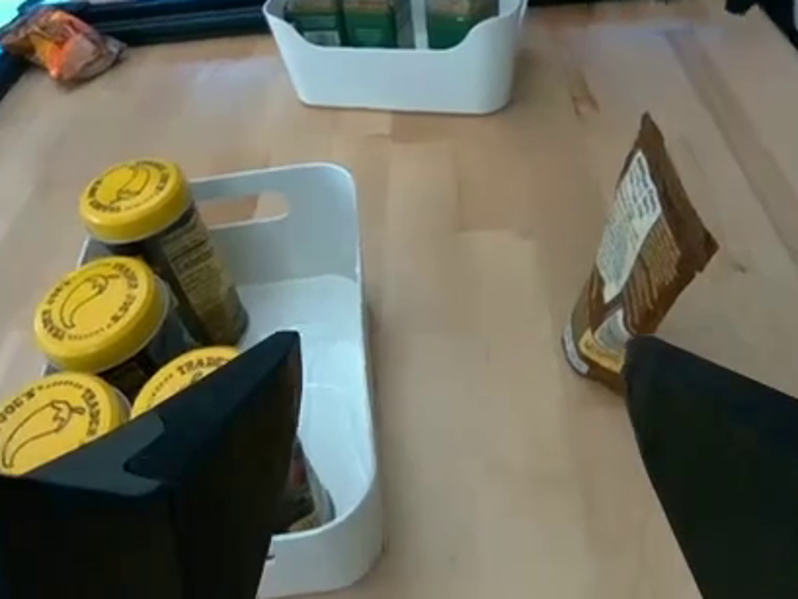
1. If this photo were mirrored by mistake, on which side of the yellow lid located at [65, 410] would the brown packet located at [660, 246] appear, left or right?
left
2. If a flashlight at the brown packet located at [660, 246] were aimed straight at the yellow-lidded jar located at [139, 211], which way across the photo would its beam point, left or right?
left
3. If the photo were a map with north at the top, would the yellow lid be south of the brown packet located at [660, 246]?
yes
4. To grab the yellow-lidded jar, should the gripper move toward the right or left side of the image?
left
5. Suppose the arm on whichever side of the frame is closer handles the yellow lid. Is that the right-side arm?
no
